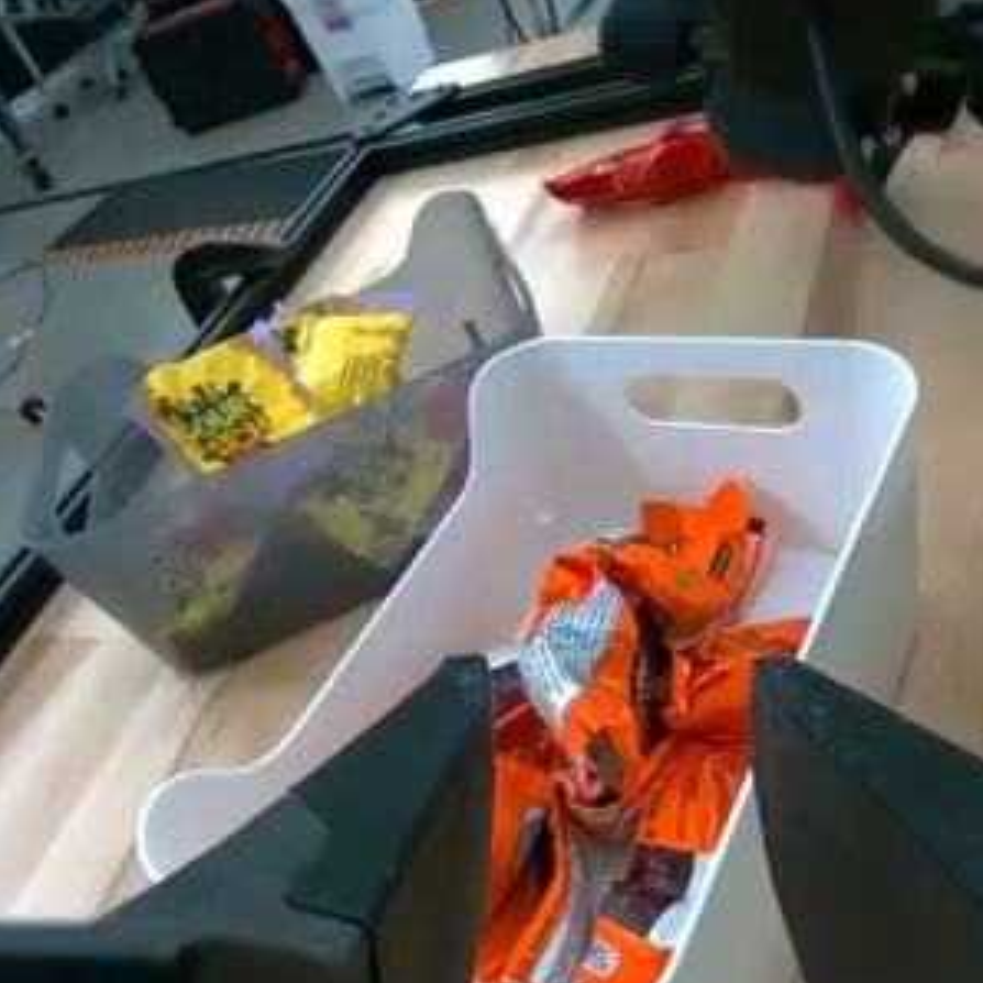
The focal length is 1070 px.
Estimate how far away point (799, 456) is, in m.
0.314
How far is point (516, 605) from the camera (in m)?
0.352
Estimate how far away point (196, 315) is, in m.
0.645
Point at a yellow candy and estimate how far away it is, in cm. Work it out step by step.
Position in the image: (222, 404)
Opposite edges: (159, 431), (288, 372)
Size in pixels = √((288 − 159)² + (431 − 372)²) = 142 px
Physical size ≈ 5.5 cm
Distance = focal length × physical size / size in pixels = 1070 × 5.5 / 142 = 41.4 cm
